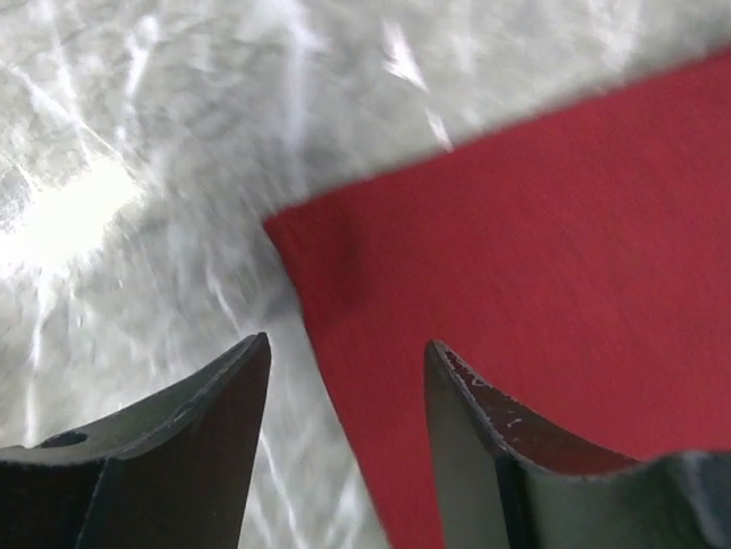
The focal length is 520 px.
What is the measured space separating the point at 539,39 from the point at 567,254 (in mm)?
94

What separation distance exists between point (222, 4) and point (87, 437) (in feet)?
0.508

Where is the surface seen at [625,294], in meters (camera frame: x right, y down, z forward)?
(0.128, 0.010, 0.252)

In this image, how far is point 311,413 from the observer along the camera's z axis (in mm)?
216

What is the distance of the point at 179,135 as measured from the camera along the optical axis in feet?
0.592

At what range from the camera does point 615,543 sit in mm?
42

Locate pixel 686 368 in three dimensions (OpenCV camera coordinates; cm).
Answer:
(17.1, 5.0, 27.1)

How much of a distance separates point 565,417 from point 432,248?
0.116m

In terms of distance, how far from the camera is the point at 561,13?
0.726 feet

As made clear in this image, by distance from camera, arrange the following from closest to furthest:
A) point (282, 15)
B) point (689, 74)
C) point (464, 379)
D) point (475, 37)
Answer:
point (464, 379) < point (282, 15) < point (475, 37) < point (689, 74)

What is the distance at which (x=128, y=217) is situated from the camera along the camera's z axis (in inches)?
7.08

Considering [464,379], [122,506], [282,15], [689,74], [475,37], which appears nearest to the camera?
[122,506]

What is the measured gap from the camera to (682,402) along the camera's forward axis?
0.900ft

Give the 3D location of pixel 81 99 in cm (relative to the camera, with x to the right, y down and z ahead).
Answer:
(-9.3, -5.7, 16.9)

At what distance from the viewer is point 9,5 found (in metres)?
0.158

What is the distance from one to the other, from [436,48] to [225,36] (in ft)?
0.266

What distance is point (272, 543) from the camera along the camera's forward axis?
22.2cm

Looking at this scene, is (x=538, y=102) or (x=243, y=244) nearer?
(x=243, y=244)

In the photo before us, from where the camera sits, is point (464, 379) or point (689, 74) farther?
point (689, 74)

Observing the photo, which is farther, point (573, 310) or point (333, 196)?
point (573, 310)

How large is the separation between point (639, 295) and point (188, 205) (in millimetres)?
213

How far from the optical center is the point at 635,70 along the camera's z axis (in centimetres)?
23.9

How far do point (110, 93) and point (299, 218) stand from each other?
0.076m
